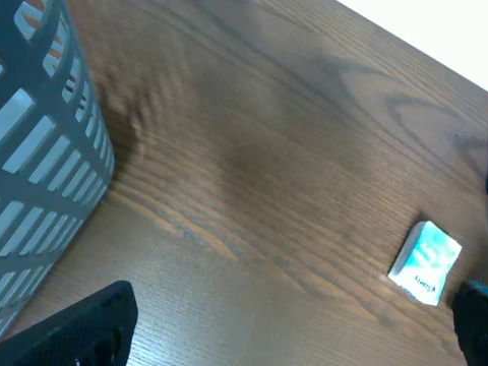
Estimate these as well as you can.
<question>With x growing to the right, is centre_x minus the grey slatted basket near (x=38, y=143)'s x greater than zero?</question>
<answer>Yes.</answer>
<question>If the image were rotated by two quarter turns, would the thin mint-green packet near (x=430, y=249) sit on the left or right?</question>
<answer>Left.</answer>
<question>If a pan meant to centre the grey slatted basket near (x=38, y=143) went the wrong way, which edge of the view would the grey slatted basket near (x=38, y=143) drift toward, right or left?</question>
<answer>Left.</answer>
